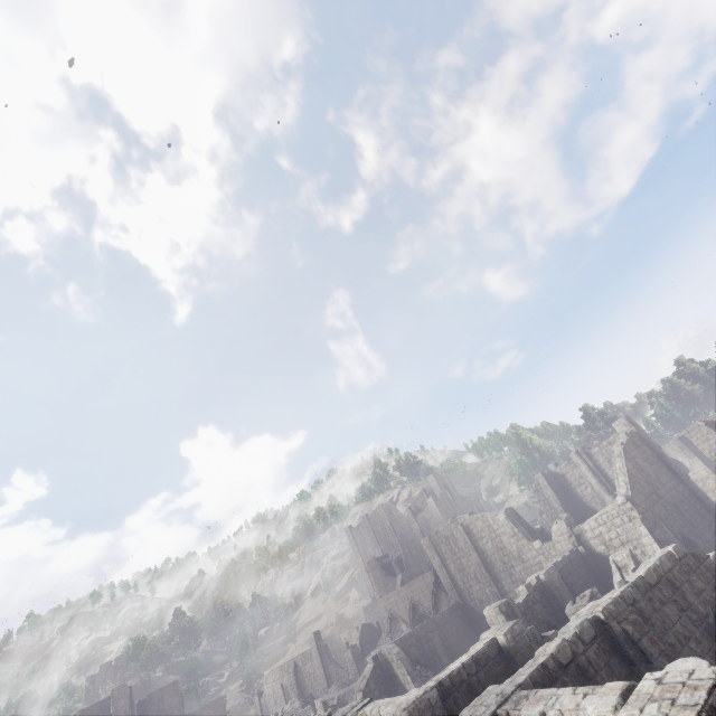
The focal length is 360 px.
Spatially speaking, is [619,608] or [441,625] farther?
[441,625]

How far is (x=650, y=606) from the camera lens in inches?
447

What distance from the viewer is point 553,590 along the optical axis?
21422 millimetres

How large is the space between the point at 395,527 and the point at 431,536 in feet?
99.1

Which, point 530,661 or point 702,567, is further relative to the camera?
point 702,567

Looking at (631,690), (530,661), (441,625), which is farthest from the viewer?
(441,625)

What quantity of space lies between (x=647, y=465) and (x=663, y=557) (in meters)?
18.1

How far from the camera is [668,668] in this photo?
5965 millimetres

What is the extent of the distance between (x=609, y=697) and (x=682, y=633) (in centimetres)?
819

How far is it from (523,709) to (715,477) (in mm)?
58225

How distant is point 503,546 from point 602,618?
2221cm

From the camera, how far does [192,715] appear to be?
52.2 m

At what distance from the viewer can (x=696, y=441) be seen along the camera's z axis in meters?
32.6

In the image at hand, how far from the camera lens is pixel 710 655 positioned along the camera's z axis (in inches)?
431

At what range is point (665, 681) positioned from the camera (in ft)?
18.6

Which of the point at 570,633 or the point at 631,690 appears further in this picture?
the point at 570,633

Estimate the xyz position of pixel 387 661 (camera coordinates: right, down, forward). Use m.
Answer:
(2.28, 23.35, 27.52)

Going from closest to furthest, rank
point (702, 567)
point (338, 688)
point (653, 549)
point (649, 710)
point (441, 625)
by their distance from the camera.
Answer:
point (649, 710) → point (702, 567) → point (653, 549) → point (441, 625) → point (338, 688)

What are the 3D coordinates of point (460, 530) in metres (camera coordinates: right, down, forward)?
(9.56, 16.14, 33.44)

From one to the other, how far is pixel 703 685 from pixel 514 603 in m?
17.4

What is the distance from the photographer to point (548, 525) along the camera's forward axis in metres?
36.5

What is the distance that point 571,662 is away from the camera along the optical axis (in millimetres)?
9406

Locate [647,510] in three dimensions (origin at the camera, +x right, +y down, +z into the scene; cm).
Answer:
(1867, 986, 2311)
